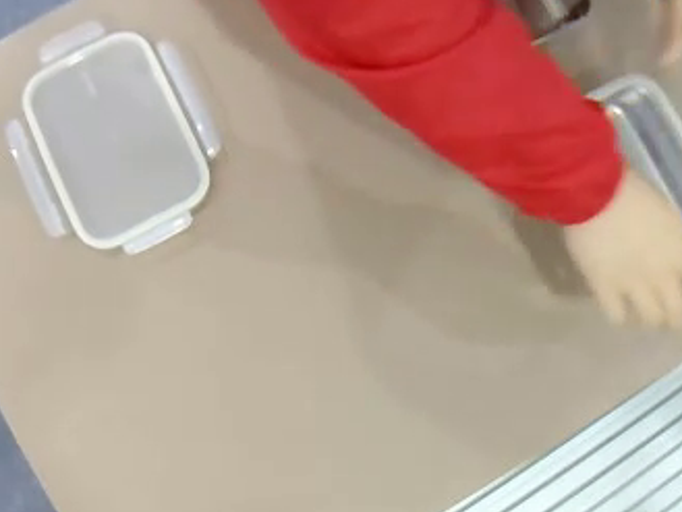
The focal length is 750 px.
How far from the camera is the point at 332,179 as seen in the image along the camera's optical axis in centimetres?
68.1

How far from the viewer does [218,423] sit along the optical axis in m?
0.641

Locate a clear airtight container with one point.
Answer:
(678,179)

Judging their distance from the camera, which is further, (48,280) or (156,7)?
(156,7)

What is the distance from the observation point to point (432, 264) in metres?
0.681

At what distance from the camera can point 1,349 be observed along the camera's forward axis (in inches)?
24.81

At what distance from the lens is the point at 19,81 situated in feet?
2.176

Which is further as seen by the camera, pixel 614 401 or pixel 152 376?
pixel 614 401

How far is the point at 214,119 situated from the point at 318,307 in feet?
0.646

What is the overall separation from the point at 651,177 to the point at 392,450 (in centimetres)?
37.6

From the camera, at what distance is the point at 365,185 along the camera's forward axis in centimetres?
68.4

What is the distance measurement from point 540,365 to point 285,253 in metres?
0.257

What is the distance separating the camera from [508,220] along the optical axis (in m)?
0.696

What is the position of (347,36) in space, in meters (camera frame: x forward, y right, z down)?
(0.471, 0.002, -0.141)

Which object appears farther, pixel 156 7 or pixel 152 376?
pixel 156 7

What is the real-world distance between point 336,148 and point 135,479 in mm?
347

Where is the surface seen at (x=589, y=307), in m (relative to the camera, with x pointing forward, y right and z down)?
(0.693, 0.238, 0.047)

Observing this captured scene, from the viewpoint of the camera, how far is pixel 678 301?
0.568 m
